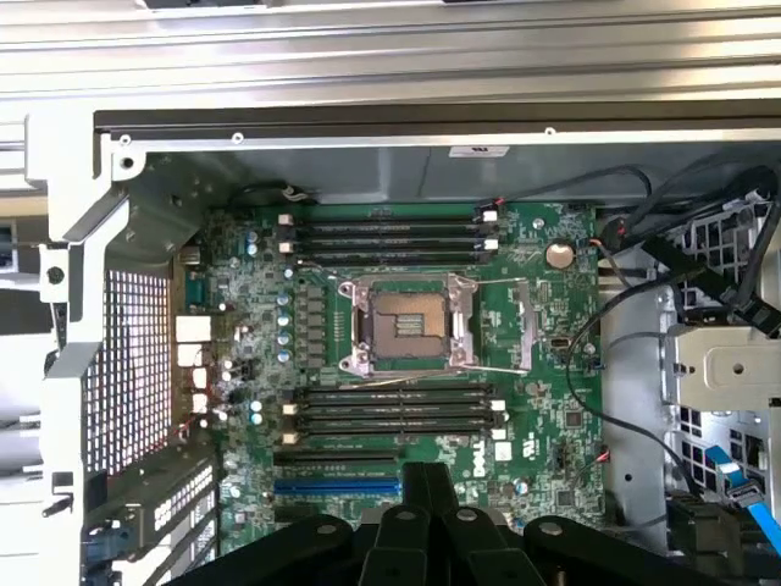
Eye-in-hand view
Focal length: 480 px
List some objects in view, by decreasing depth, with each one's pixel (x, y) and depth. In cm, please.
green motherboard: [353, 344]; 35.4 cm
black cable: [677, 293]; 35.0 cm
black cable: [276, 188]; 31.8 cm
silver metal bracket: [723, 368]; 27.3 cm
black cable: [748, 283]; 27.1 cm
black cable: [632, 170]; 26.2 cm
silver metal bracket: [54, 283]; 22.3 cm
silver metal bracket: [64, 154]; 21.0 cm

